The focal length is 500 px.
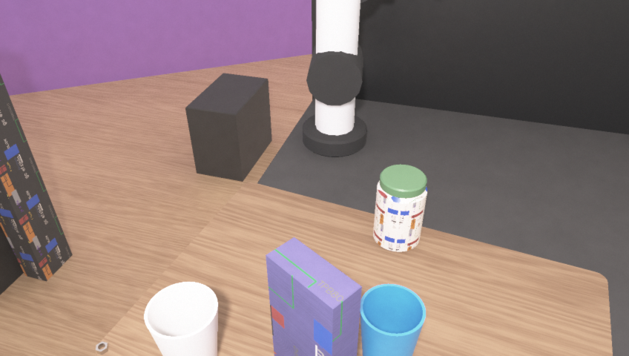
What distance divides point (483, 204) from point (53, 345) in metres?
1.42

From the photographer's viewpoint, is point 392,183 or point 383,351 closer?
point 383,351

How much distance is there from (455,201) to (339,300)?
18.13 inches

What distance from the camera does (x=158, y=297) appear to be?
1.805ft

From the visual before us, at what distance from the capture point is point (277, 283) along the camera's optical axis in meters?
0.49

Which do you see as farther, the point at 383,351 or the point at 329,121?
the point at 329,121

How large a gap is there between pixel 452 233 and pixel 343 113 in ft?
0.99

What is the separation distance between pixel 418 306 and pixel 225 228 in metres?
0.37

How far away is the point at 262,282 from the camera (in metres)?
0.69

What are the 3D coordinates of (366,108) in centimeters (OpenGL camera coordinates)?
(11.6, 15.4, -110.6)

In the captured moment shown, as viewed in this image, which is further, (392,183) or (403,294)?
(392,183)

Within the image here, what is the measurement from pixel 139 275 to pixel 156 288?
4.044 feet

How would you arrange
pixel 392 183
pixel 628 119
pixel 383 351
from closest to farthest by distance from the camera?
pixel 383 351, pixel 392 183, pixel 628 119

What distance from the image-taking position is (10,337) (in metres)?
1.60

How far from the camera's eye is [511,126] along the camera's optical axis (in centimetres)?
103.9

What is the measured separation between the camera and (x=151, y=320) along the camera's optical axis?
538 mm

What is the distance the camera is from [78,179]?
231.4 cm

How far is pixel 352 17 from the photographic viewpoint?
0.82 m

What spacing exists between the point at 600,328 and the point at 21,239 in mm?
1715

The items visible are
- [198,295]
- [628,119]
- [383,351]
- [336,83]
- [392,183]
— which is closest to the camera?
[383,351]

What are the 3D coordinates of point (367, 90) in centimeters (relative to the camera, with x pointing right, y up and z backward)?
(12.0, 19.8, -112.4)

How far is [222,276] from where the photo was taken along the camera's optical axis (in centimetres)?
69.9

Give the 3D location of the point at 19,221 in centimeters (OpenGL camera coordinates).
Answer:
(-96.6, -14.2, -163.0)
